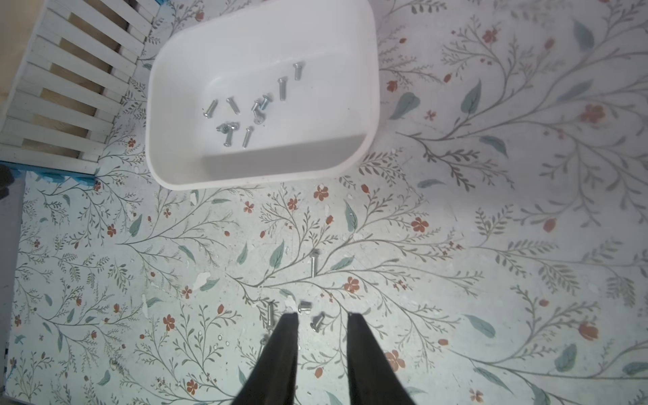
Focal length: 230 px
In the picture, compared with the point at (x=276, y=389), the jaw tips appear higher.
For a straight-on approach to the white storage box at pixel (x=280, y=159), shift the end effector 2 inches left and 0 inches up.
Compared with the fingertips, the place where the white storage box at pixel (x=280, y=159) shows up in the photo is higher.
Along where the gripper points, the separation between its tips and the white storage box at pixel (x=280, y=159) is 8 inches.
